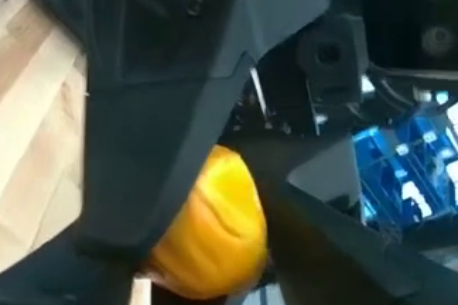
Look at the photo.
How far does the camera sit from the yellow-and-red fruit at pixel (x=207, y=216)?
89mm

